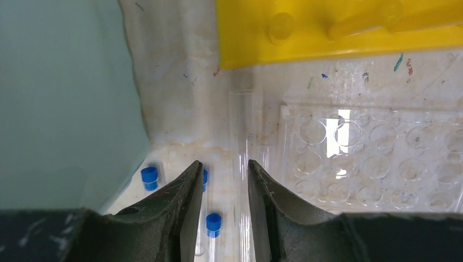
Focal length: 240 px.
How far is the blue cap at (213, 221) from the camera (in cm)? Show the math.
Actual span: about 2.1 cm
Edges: (213, 213), (213, 237)
Apparent span = 237 - 213 = 24 px
Depth = focal length * actual span / apparent span = 240 * 2.1 / 24 = 21.0 cm
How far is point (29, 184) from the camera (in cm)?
8.2
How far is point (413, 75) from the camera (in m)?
0.145
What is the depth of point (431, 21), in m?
0.114
